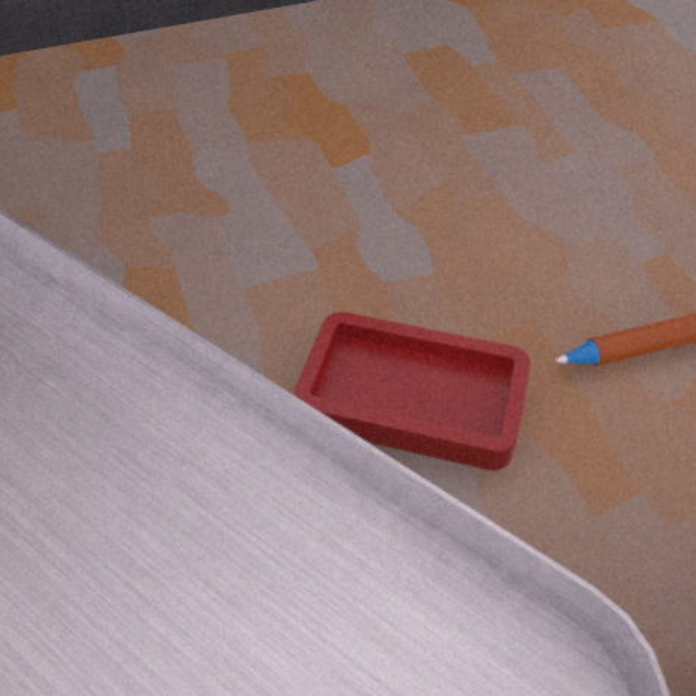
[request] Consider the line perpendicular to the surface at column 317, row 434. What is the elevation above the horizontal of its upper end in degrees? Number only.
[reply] 0
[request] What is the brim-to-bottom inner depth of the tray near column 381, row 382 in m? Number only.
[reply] 0.008
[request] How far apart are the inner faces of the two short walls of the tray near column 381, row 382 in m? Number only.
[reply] 0.071
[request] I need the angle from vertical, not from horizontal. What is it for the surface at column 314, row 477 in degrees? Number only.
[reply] 90
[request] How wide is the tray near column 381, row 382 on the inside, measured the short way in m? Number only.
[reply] 0.037
